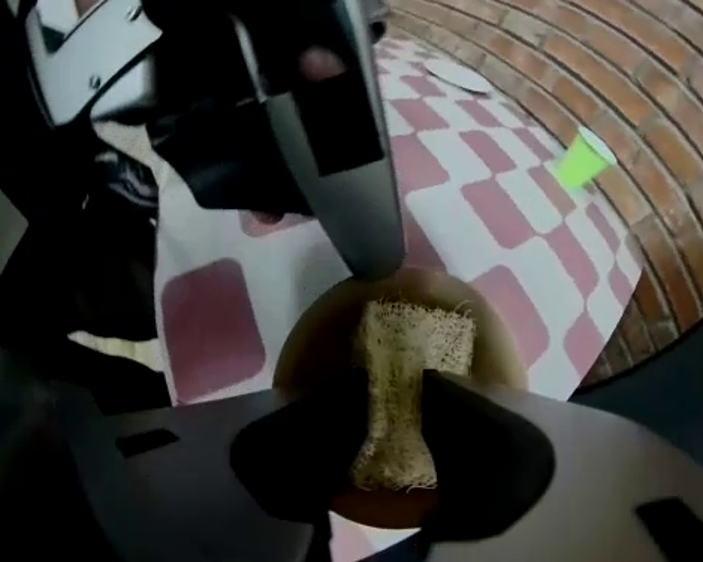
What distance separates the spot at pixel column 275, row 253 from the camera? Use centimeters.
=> 16.6
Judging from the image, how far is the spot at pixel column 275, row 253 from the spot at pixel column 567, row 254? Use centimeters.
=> 29.6
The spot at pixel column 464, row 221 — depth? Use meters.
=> 0.187
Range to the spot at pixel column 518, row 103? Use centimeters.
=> 31.7
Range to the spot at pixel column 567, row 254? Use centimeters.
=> 18.3
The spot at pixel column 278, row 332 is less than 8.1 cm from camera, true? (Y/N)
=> N
